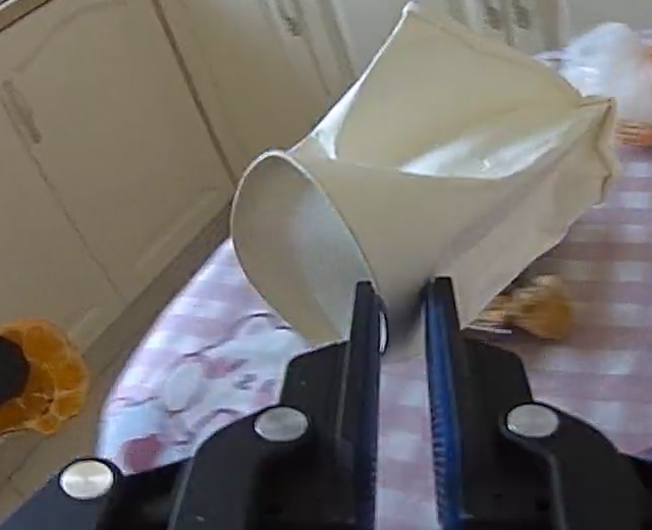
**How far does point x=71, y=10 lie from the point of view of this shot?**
Roughly 113.7 cm.

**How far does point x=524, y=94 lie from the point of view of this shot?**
Roughly 14.5 cm.

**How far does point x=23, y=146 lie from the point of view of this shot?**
Roughly 112.8 cm.

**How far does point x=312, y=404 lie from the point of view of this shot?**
Roughly 9.3 cm.

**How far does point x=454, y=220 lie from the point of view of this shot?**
Roughly 12.2 cm.

